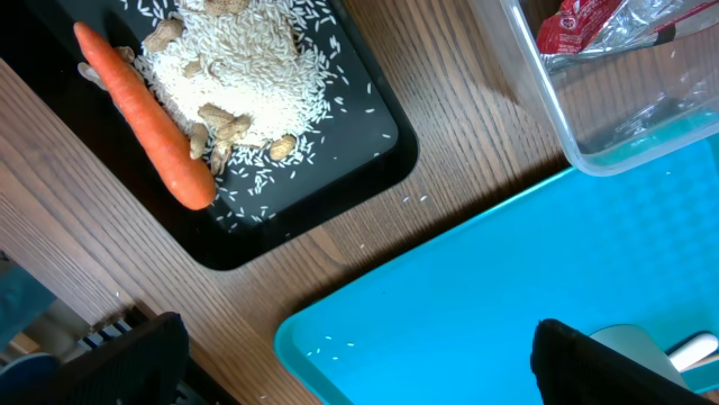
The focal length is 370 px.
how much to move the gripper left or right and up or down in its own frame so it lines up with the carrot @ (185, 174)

To line the gripper up with the carrot @ (185, 174) in its own frame, it should move 123 millimeters left and 23 millimeters down.

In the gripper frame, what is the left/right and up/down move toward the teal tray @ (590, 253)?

Move the gripper 198 millimeters right and 104 millimeters down.

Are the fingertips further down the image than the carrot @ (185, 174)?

Yes.

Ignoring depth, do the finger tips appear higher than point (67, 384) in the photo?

Yes.

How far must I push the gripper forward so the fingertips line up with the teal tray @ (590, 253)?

190 millimeters ahead.

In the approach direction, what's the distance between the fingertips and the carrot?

Close to 168 millimeters.

